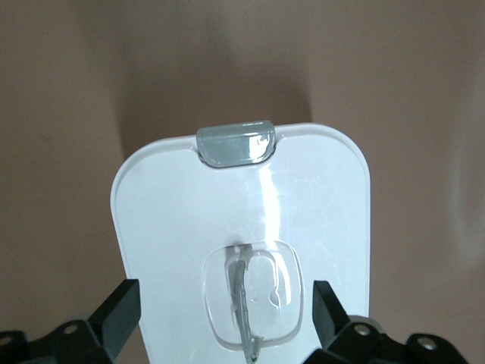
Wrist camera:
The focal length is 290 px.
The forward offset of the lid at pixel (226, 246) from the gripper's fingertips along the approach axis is 110mm.
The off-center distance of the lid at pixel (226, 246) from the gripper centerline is 7mm left.
